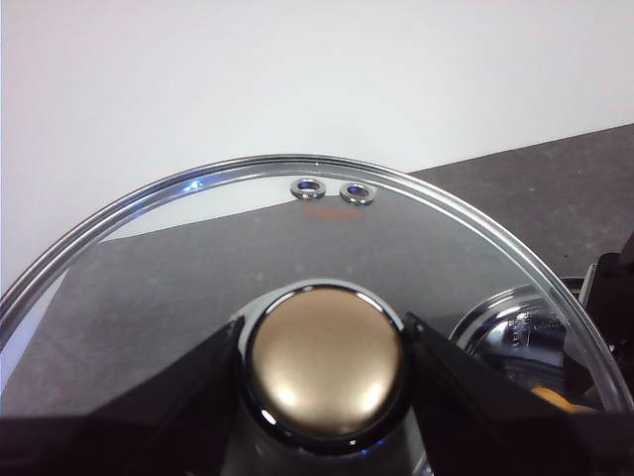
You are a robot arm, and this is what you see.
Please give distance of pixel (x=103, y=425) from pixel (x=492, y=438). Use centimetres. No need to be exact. about 6 cm
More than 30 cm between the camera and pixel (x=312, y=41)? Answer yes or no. yes
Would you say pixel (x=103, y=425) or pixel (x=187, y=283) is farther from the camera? pixel (x=187, y=283)
